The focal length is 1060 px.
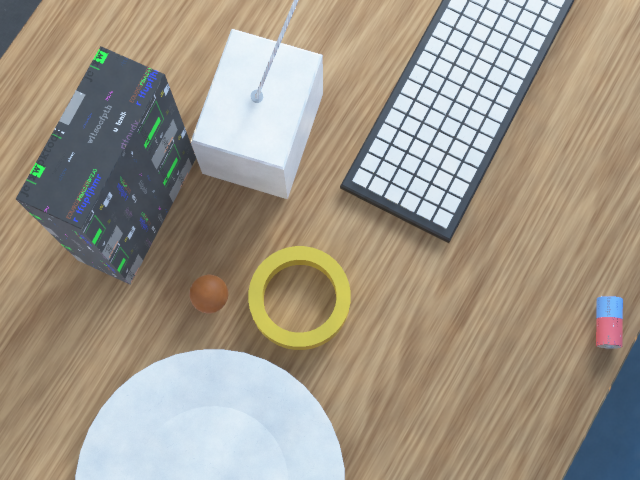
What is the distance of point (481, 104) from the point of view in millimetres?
1140

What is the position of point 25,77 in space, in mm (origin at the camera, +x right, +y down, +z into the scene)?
(-325, -179, 1170)

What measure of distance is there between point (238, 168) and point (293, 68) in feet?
0.378

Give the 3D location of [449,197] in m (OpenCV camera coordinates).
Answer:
(0.136, -0.045, 1.115)

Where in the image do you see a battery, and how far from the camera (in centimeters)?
(609, 322), 107.3 centimeters

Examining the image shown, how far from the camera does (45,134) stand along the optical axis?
3.783ft

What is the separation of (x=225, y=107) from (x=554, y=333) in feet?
1.342

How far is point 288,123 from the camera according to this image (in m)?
1.042

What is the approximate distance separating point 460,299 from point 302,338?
17.2 centimetres

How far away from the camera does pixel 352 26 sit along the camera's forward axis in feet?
3.878

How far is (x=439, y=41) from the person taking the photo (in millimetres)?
1159

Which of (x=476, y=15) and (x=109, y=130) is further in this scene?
(x=476, y=15)

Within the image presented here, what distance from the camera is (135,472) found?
1.061 m

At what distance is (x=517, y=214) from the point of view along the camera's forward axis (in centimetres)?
112.8

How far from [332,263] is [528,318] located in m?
0.212

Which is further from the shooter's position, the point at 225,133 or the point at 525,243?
the point at 525,243

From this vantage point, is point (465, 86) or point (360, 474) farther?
point (465, 86)

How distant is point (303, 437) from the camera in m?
1.062
